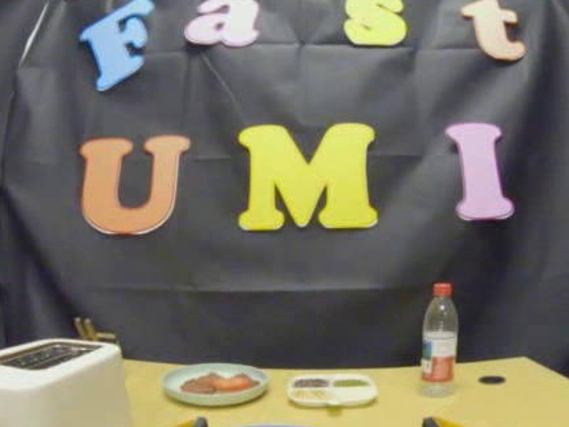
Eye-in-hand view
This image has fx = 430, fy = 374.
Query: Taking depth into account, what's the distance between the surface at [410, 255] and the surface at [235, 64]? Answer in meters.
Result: 0.771 meters.
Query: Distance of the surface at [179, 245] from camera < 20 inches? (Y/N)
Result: N.
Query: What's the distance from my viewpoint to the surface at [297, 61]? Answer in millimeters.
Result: 1137 millimeters.
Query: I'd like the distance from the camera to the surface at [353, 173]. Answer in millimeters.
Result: 1090 millimeters.
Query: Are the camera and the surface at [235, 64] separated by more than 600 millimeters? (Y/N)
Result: Y.
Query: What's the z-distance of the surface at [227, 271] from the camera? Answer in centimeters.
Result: 106.7 centimeters.
